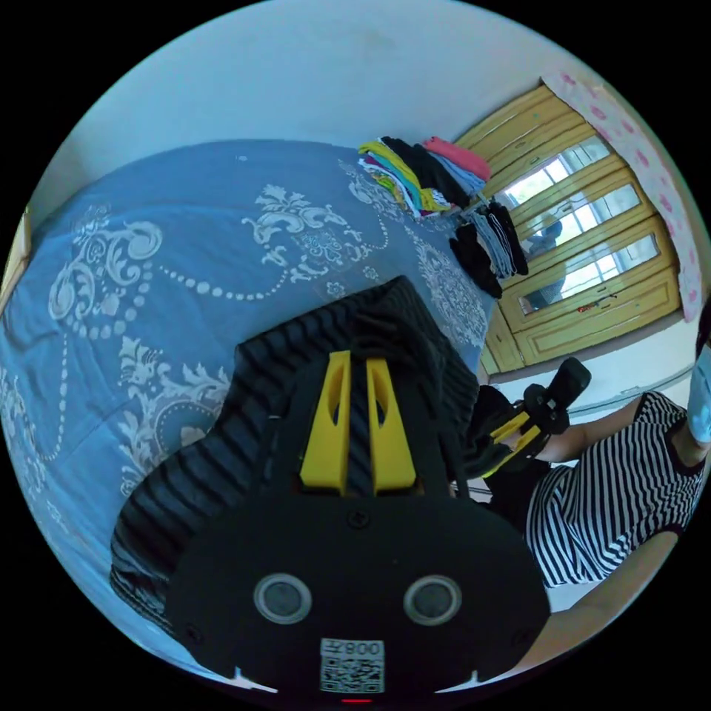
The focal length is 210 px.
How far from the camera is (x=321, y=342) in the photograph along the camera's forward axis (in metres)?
0.343

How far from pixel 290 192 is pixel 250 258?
0.918 feet

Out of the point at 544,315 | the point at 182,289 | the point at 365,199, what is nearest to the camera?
the point at 182,289

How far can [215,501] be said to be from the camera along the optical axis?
0.188 m

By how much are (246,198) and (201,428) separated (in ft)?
1.660

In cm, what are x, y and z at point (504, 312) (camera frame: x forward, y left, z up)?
(164.5, -136.3, 47.0)

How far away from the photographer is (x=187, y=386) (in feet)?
0.798

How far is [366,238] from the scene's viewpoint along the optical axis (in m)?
0.552

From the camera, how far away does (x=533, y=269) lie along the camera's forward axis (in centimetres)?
126.1

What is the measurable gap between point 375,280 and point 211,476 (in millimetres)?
529

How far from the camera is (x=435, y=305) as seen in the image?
64.5 cm

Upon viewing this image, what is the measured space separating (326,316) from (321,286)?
11.0 centimetres

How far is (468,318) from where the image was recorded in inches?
30.24

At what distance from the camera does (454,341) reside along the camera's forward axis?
64.7cm

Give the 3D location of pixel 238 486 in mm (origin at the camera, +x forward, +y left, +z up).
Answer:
(213, 155, -158)

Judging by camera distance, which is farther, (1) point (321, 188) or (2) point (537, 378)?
(2) point (537, 378)

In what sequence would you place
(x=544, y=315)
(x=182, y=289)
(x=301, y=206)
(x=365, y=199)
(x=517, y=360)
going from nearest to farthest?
(x=182, y=289), (x=301, y=206), (x=365, y=199), (x=544, y=315), (x=517, y=360)

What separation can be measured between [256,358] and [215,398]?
9.1cm

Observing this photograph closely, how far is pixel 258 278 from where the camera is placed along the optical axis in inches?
13.61

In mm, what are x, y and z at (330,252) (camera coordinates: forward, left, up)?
(461, 70, 266)

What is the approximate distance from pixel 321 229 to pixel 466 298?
66.9cm

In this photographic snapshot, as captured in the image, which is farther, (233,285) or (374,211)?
(374,211)

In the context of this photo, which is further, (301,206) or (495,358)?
(495,358)
